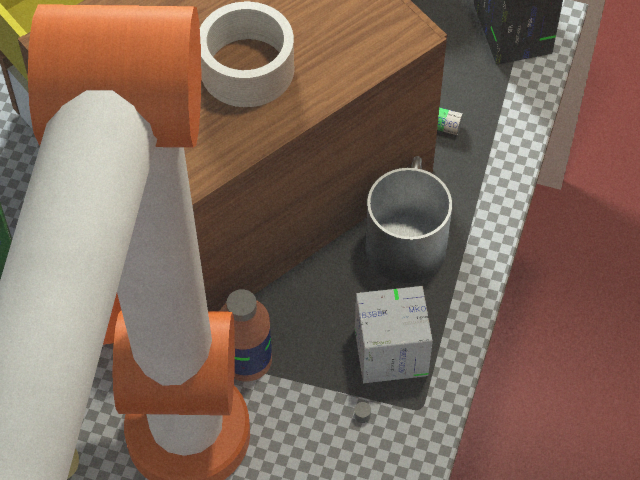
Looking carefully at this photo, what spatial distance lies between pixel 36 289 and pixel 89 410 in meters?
0.69

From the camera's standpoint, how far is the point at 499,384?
8.177 feet

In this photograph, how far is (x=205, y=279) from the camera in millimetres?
1638

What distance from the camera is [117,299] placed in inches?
65.72

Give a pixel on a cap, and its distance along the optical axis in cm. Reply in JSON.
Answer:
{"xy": [362, 412], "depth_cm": 165.1}

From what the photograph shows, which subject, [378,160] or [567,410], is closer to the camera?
[378,160]

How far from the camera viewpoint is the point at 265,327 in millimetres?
1616

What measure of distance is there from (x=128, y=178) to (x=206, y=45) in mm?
528

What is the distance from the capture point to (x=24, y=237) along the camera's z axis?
101.6cm

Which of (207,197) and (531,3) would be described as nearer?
(207,197)

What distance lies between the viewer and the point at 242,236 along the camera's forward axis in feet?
5.33

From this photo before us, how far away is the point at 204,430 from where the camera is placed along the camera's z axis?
157.2 centimetres

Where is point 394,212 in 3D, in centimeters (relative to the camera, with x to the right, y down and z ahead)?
(8.4, -3.1, 178.1)

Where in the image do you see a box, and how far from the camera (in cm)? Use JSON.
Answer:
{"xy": [393, 334], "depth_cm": 162.1}

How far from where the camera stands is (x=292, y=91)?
1578 mm

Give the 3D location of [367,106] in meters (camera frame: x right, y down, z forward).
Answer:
(0.048, -0.135, 1.602)

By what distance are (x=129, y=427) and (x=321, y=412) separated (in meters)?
0.20

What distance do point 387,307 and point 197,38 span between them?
1.937 feet
